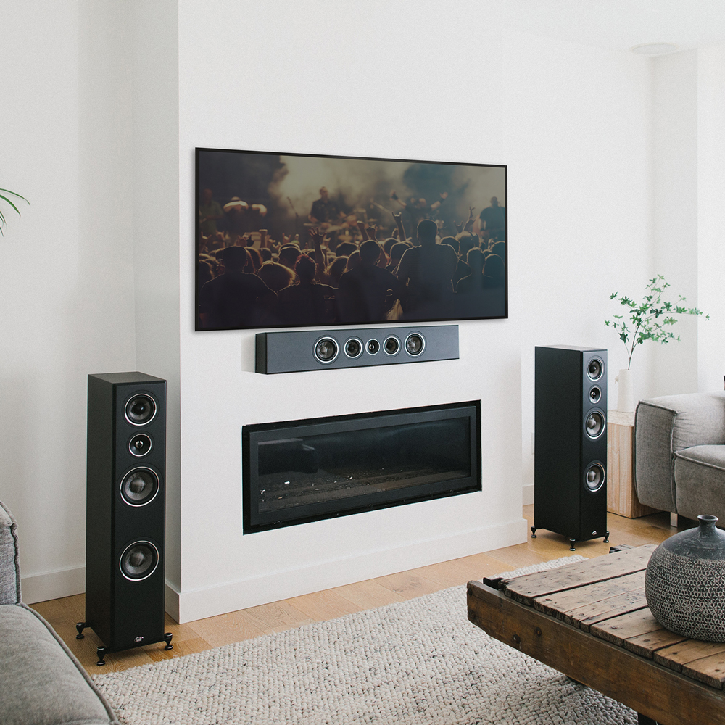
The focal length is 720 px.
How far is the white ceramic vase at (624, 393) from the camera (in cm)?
427.3
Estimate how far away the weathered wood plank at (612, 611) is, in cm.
182.2
